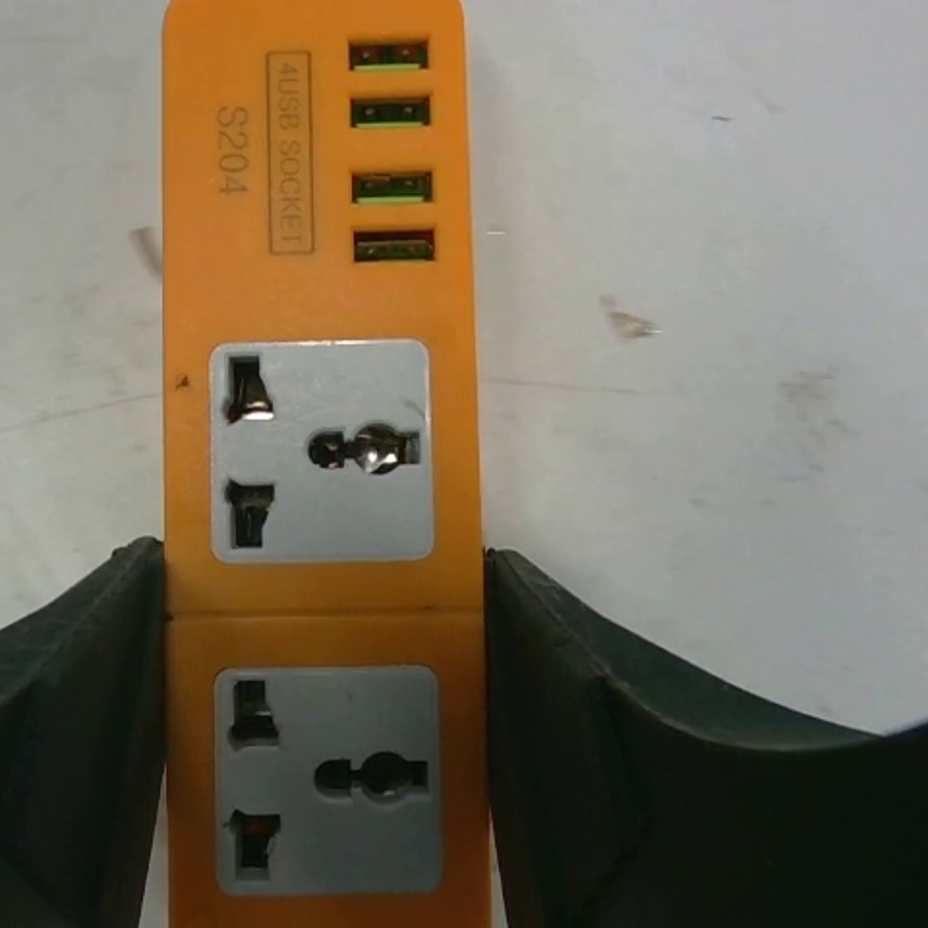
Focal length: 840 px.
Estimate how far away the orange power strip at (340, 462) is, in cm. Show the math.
Actual span ≈ 4.8 cm
Edge pixels: (164, 465), (477, 461)
Apparent span = sqrt((477 - 164)^2 + (465 - 461)^2) = 313 px
Distance from the camera = focal length * actual span / apparent span = 840 * 4.8 / 313 = 12.9 cm
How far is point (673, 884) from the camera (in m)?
0.061
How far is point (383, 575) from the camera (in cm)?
12.8
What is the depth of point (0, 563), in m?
0.159
